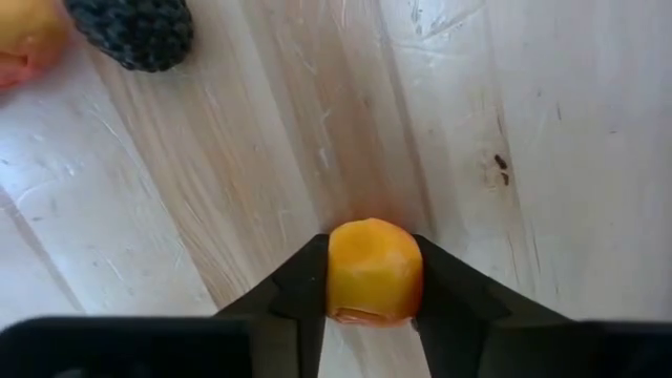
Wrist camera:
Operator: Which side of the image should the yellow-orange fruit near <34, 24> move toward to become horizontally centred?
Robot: Right
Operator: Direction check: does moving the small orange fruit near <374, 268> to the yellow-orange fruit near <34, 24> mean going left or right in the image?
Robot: Left
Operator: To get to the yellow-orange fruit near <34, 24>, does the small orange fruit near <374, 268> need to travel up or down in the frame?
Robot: Up
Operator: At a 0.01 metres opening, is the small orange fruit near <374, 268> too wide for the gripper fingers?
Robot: Yes
